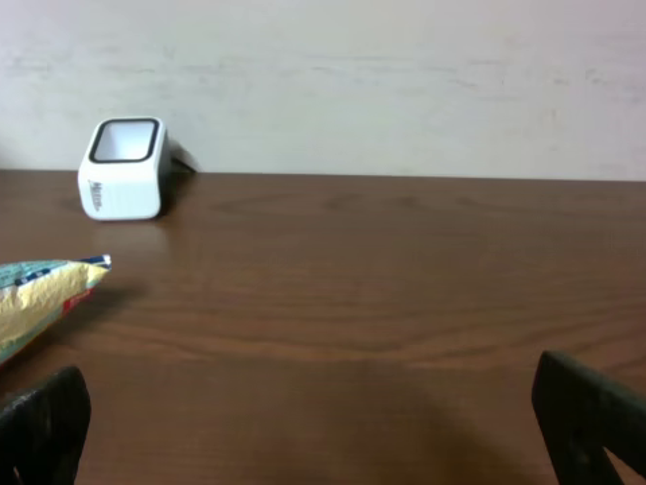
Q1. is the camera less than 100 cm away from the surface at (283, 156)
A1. Yes

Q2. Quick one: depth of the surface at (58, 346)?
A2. Around 32.0 cm

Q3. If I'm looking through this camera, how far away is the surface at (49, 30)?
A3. Around 51.7 cm

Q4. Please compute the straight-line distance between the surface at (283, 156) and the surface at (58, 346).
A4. Around 36.9 cm

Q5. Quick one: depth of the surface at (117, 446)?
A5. Around 25.3 cm

